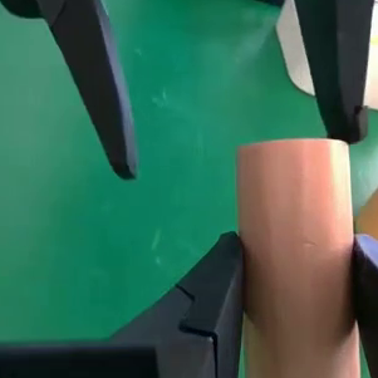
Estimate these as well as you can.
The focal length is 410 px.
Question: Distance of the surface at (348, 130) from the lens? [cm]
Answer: 9.8

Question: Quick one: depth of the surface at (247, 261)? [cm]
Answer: 9.3

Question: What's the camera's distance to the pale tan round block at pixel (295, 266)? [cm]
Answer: 8.5

